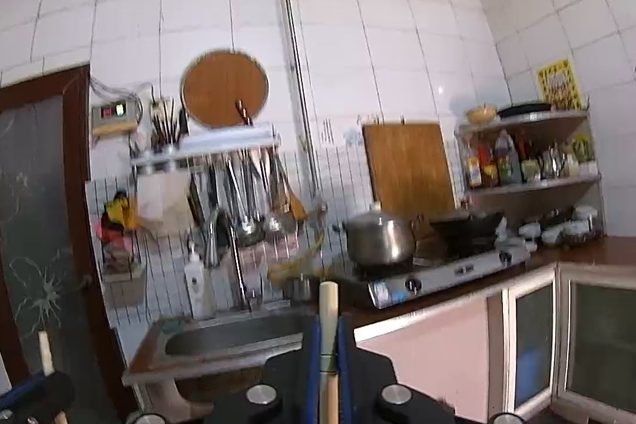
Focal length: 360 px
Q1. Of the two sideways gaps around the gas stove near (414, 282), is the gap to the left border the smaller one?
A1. no

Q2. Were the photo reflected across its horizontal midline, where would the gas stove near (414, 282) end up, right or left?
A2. right

